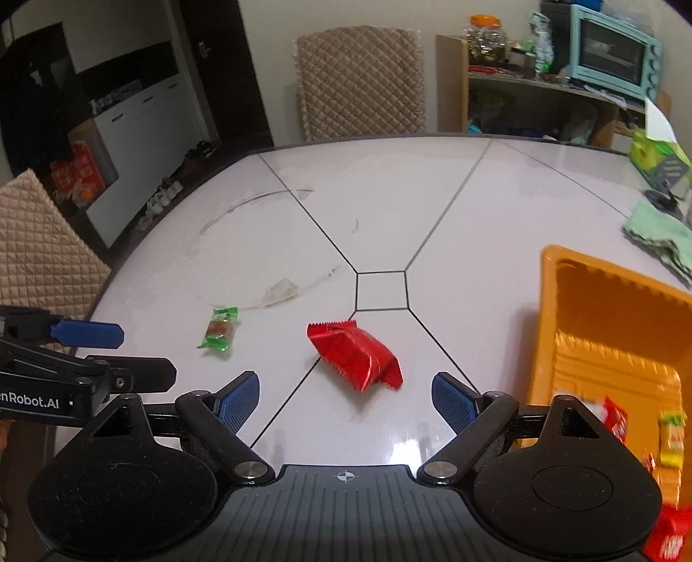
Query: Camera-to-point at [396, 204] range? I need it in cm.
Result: 37.7 cm
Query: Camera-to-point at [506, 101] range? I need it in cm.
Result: 105.1 cm
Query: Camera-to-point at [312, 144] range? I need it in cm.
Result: 54.3 cm
